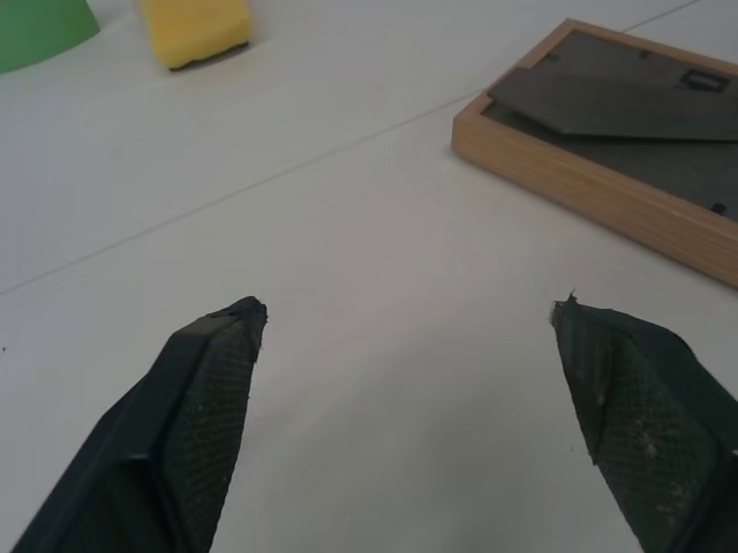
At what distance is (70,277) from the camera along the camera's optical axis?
0.719 ft

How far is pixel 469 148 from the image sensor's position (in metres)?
0.236

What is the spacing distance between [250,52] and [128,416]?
0.333 metres

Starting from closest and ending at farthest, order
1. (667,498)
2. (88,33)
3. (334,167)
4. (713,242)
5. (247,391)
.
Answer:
(667,498)
(247,391)
(713,242)
(334,167)
(88,33)

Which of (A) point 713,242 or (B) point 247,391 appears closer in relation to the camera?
(B) point 247,391

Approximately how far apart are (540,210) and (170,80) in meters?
0.272

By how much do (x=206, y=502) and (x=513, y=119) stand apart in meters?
0.220

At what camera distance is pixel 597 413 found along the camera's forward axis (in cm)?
8.1

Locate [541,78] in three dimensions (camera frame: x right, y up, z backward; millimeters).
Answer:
(92, 107, -241)

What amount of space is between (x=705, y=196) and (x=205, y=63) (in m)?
0.321

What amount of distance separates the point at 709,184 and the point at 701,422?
7.18 inches

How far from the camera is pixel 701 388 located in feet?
0.204

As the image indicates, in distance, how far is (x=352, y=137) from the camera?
264mm

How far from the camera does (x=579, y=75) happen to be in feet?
0.821

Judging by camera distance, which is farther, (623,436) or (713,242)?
(713,242)

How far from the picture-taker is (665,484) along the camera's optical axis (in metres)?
0.063

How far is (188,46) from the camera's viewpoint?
1.025 ft

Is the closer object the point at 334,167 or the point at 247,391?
the point at 247,391

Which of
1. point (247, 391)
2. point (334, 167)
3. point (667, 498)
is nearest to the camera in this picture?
point (667, 498)

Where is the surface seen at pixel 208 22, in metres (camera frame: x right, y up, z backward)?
(-0.114, 0.182, -0.318)

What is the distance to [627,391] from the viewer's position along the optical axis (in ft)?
0.236

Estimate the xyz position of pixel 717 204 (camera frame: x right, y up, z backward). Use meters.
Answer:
(0.146, 0.031, -0.188)

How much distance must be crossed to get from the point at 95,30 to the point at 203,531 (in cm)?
44.2
